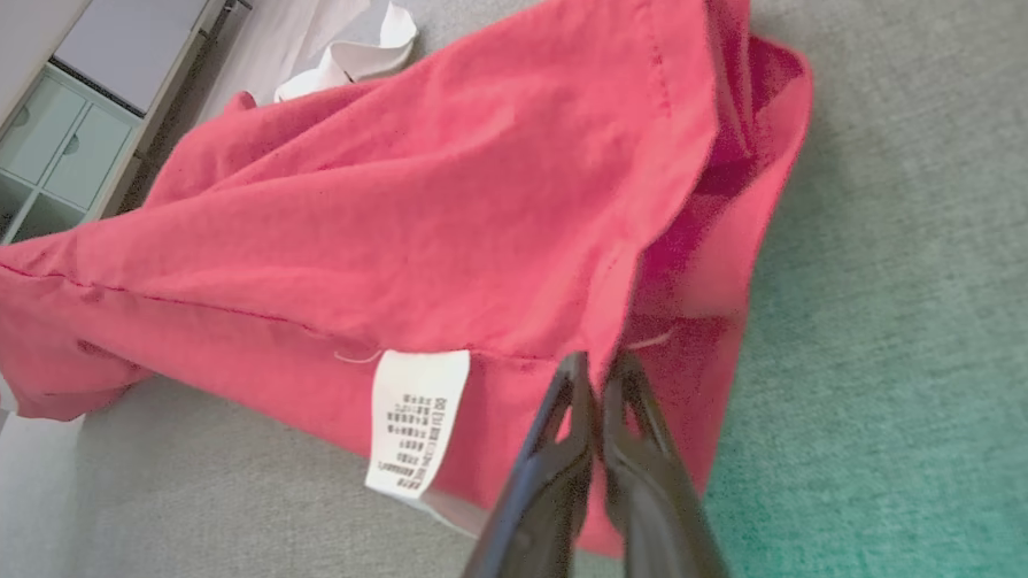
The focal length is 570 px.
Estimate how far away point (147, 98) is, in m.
2.048
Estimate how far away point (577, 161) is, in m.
0.128
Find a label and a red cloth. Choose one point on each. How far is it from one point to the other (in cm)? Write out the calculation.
Label: at (420, 379), depth ≈ 13.0 cm
Red cloth: at (502, 205), depth ≈ 13.2 cm
Gap in the image plane ≈ 4.5 cm
Depth gap = 13.2 − 13.0 = 0.2 cm
Total distance = √(gap in the image plane² + depth gap²) = √(4.5² + 0.2²) = 4.5 cm
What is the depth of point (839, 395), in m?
0.107
